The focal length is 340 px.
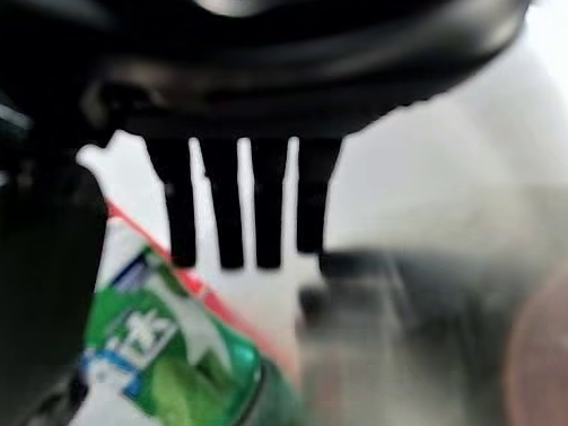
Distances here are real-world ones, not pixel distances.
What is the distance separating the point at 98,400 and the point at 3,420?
0.09 meters

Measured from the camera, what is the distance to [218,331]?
0.339ft

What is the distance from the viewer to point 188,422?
93mm

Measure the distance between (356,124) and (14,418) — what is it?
0.282 ft

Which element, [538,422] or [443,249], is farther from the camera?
[443,249]

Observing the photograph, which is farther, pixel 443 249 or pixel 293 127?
pixel 443 249

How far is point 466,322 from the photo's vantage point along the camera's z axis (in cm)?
12.4

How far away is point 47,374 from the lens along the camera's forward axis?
0.06 meters

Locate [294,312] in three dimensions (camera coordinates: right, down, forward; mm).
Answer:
(4, 43, 147)

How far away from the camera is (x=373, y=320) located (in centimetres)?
13.4

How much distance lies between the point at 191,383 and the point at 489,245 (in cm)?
12.6

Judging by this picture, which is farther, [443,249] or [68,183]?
[443,249]

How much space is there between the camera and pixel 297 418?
0.11 metres

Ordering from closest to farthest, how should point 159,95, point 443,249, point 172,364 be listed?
1. point 159,95
2. point 172,364
3. point 443,249

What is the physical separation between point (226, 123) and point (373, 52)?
0.03m

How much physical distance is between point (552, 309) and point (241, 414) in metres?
0.10

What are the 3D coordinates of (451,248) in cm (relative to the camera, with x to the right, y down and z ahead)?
(7.1, 1.5, 15.3)

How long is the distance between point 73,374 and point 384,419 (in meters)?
0.10

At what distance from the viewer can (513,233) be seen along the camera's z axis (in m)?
0.14

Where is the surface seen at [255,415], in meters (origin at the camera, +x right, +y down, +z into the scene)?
(-0.009, 0.060, 0.101)

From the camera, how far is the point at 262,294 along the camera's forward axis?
0.16 metres

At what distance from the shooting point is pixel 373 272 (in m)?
0.14

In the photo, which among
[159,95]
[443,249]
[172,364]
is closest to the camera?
[159,95]
